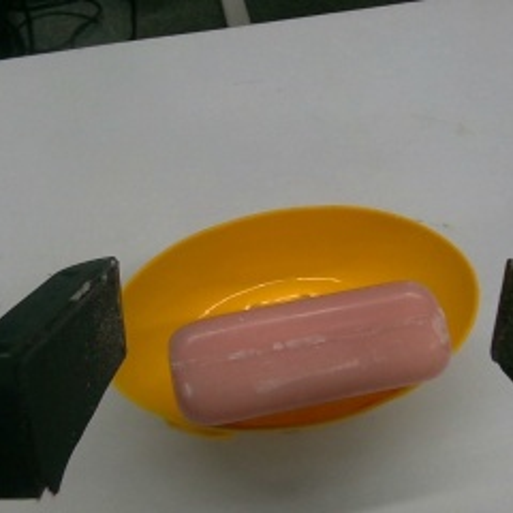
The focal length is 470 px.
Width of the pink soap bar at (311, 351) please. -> 2.8 cm.
